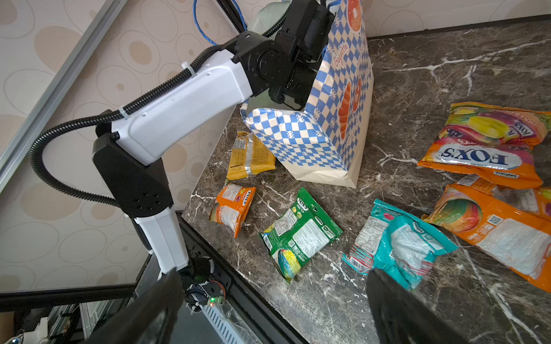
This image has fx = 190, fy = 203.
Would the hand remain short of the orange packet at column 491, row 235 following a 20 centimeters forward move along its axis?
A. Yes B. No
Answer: B
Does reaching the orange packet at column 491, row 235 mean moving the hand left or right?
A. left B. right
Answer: B
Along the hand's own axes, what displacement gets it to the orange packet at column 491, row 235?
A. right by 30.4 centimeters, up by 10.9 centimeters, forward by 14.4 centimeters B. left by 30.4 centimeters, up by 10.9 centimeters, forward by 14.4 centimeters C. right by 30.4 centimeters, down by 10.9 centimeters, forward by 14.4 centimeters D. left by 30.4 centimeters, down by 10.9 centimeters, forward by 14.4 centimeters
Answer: C
